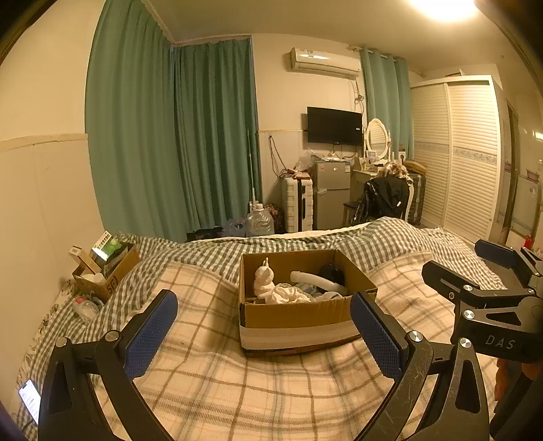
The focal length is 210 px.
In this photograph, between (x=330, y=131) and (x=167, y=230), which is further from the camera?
(x=330, y=131)

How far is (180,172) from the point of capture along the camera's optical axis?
2.204 meters

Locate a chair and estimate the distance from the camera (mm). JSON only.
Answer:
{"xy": [384, 200], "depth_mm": 1374}

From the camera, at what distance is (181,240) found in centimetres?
207.8

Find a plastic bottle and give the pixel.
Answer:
(85, 305)

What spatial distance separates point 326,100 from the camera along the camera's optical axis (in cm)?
207.2

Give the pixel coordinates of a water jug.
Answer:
[260,222]

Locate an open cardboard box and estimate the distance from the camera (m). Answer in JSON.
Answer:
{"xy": [299, 315], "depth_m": 0.273}

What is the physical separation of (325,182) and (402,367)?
216.0 cm

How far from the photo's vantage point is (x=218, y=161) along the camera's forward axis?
2283 mm

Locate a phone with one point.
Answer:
(31, 404)

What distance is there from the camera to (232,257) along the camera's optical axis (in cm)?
55.9

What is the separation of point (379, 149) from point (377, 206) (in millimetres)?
1350

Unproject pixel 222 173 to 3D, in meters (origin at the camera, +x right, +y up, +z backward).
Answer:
(-0.482, 0.681, -2.358)

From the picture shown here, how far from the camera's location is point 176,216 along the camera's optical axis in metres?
2.002

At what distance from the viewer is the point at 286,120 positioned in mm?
2155

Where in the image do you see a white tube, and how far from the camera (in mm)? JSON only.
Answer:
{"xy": [317, 282], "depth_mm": 402}

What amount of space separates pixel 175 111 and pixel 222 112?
1.797 feet

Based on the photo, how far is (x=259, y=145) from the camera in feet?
7.380

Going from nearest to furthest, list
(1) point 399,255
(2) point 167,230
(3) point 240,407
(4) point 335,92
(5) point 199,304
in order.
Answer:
(3) point 240,407
(5) point 199,304
(1) point 399,255
(2) point 167,230
(4) point 335,92

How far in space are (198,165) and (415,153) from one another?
297.2 centimetres

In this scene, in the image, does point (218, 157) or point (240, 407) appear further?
point (218, 157)

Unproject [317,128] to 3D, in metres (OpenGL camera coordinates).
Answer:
(0.623, 1.198, -2.153)
